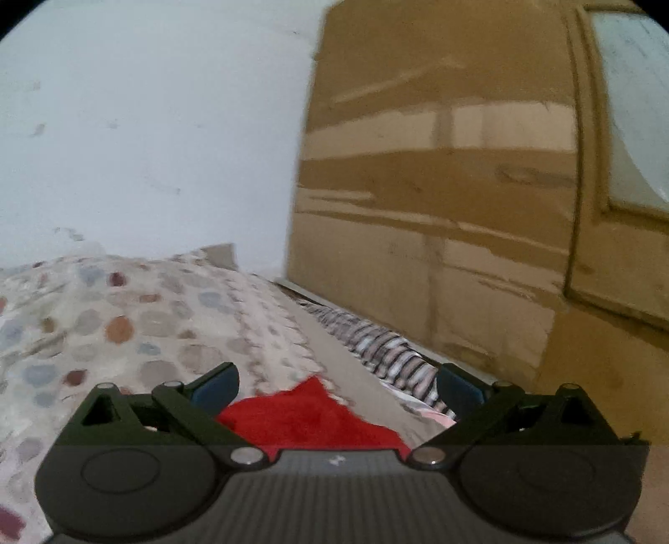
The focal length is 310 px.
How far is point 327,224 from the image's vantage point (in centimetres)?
137.0

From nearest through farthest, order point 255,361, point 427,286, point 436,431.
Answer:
1. point 436,431
2. point 255,361
3. point 427,286

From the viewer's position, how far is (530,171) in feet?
2.110

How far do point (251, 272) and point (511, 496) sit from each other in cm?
163.5

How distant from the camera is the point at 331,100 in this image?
1.316 metres

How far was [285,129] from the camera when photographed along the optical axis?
1.492 metres

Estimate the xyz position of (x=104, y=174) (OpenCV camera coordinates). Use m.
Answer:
(-1.052, -0.520, 1.031)

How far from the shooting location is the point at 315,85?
143.4cm

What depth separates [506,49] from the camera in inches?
23.97

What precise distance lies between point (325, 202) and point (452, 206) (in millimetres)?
676

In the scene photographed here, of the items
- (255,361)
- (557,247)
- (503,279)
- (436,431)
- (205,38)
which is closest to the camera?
(436,431)

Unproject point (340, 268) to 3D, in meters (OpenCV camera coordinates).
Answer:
(0.013, -0.093, 1.303)

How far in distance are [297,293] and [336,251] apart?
27.8cm

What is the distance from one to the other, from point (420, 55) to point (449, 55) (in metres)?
0.140

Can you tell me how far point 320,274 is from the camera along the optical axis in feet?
4.703

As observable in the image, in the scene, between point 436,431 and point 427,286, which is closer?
point 436,431

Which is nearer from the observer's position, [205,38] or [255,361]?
[255,361]

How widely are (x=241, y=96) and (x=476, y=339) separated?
151.2 cm

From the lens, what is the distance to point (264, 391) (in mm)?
454

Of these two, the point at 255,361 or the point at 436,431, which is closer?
the point at 436,431

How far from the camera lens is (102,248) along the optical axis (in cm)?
111.3

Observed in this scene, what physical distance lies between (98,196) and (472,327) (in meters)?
1.569

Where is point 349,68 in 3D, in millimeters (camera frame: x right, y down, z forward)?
(54, -1047, 1196)
